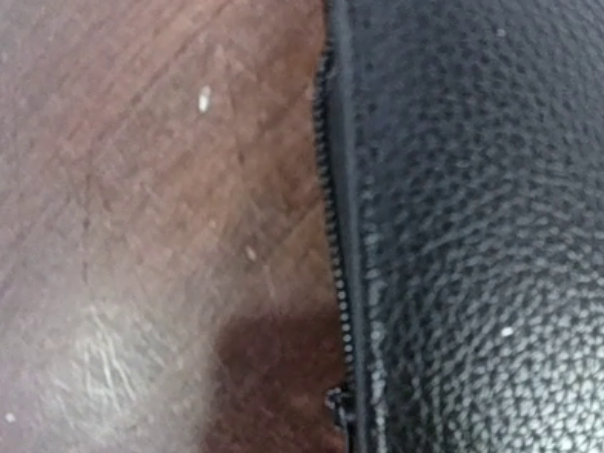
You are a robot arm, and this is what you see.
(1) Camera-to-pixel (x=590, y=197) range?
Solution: From the lens, pixel (x=590, y=197) is about 0.064 metres away.
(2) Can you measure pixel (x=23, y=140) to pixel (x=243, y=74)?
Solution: Taking depth into account, pixel (x=23, y=140) and pixel (x=243, y=74) are 0.044 metres apart.
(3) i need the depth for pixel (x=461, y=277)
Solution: The image puts pixel (x=461, y=277) at a depth of 0.064 metres.
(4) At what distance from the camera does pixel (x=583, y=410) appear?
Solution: From the viewpoint of this photo, pixel (x=583, y=410) is 0.060 metres away.
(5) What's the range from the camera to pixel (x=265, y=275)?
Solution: From the lens, pixel (x=265, y=275) is about 0.092 metres away.
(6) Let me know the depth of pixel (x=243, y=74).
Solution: The distance from the camera to pixel (x=243, y=74) is 0.089 metres.
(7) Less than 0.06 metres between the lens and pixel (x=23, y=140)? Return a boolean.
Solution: false
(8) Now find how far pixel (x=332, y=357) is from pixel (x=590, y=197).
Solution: The straight-line distance between pixel (x=590, y=197) and pixel (x=332, y=357) is 0.053 metres.
